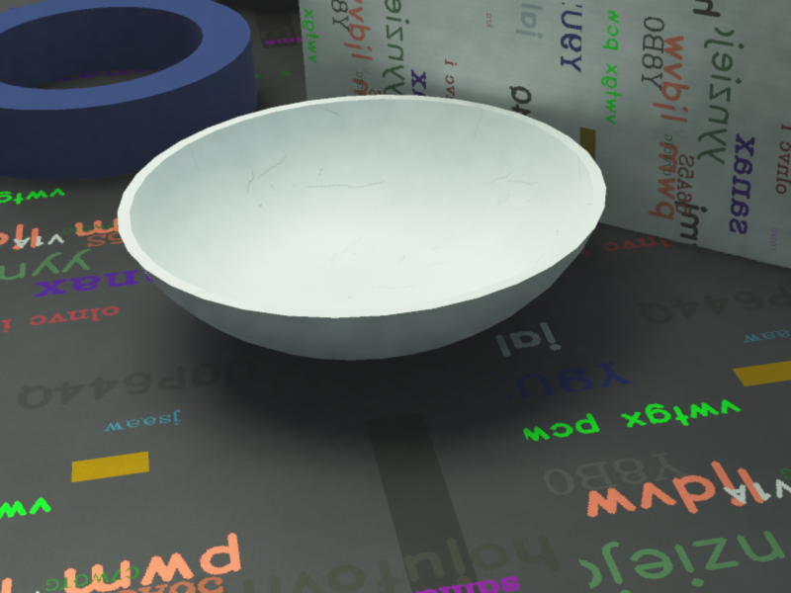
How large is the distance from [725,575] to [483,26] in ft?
0.594

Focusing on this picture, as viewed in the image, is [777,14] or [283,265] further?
[283,265]

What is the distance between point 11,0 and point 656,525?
41.3cm

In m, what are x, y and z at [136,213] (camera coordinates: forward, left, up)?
(0.374, 0.066, 0.021)

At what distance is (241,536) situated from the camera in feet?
1.010

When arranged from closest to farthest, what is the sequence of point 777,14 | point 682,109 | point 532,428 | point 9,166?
point 532,428 < point 777,14 < point 682,109 < point 9,166

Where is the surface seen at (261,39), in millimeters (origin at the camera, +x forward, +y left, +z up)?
(560, 51, 98)

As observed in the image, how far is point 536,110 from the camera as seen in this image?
0.412 m

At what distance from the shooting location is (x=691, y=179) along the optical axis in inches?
15.55

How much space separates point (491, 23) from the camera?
0.407m

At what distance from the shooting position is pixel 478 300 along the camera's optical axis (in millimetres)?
327

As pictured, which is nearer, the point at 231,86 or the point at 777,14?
the point at 777,14

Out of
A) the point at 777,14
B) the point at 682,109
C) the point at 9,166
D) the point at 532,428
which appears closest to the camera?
the point at 532,428

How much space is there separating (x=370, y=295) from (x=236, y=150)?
0.064 meters

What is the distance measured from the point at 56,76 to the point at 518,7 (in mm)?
206

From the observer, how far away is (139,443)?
1.109ft

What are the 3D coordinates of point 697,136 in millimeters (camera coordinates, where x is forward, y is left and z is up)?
(388, -80, 42)

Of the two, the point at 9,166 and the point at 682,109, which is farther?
the point at 9,166

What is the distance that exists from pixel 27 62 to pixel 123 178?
91 mm

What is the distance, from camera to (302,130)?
16.66 inches

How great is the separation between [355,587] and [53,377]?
111mm

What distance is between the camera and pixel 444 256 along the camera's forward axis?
1.308 feet

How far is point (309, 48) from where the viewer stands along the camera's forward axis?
44.8 centimetres
